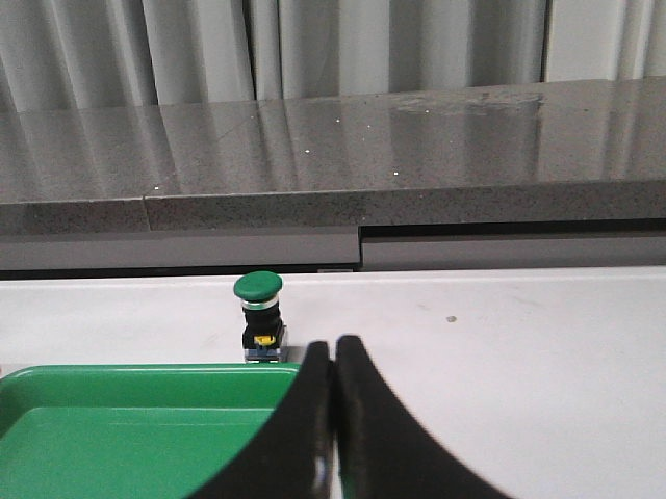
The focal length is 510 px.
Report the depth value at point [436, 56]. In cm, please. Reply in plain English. Point [436, 56] appears at a camera distance of 97.3 cm.
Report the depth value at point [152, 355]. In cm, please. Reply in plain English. Point [152, 355] appears at a camera distance of 45.4 cm.
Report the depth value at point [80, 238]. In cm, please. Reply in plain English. Point [80, 238] appears at a camera distance of 57.9 cm.
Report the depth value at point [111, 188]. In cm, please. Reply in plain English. Point [111, 188] appears at a camera distance of 57.6 cm.
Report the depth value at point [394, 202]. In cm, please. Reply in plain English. Point [394, 202] appears at a camera distance of 51.7 cm.
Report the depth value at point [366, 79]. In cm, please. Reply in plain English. Point [366, 79] appears at a camera distance of 94.7 cm.
